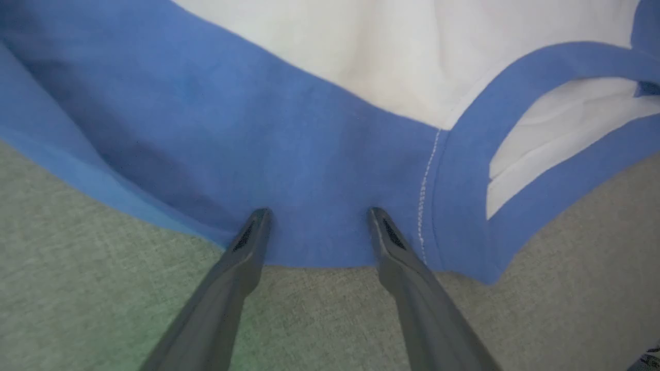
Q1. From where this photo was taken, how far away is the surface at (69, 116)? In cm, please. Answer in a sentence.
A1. Along the camera's viewing axis, the surface at (69, 116) is 8.4 centimetres out.

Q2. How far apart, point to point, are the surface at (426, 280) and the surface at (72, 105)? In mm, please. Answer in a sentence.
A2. The segment joining the surface at (426, 280) and the surface at (72, 105) has a length of 128 millimetres.

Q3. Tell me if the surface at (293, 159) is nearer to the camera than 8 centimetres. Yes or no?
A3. No

